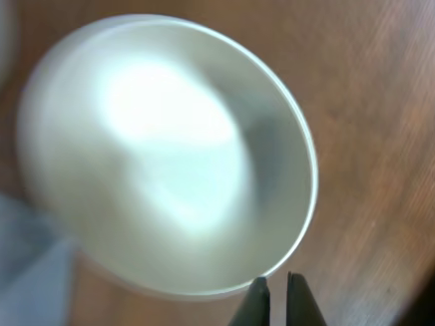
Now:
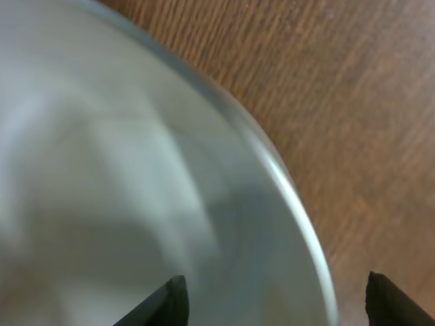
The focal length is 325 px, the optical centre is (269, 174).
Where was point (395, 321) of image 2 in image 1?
on the gripper
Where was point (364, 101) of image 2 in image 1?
[328, 64]
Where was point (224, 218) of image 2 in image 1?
[259, 139]
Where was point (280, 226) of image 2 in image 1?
[290, 140]
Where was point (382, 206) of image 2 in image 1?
[345, 122]
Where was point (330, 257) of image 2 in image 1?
[320, 156]
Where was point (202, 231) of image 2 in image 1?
[246, 149]
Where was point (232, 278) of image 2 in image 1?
[266, 176]
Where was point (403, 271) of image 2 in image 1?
[362, 159]
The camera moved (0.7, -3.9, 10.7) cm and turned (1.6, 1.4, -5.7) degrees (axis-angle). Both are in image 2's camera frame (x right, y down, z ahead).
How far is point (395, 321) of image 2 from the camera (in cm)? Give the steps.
Match in image 1: it moves with the camera, so can't triangulate
Depth by eye ≈ 7.2 cm
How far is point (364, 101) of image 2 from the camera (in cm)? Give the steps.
Match in image 1: (328, 64)
Lens distortion: small
Corrected for the turn = (328, 64) rotated by (-1.6, -1.4, 5.7) degrees = (329, 80)
Parallax in x = 329 - 364 = -35 px
Pixels from centre = 329 - 269 = 60 px
Depth = (focal length × move right - pixels from centre × move ahead) / parallax = (325 × 0.7 - 60 × 10.7) / (-35) = (227.5 - 642) / (-35) = -414.5 / (-35) = 11.8 cm
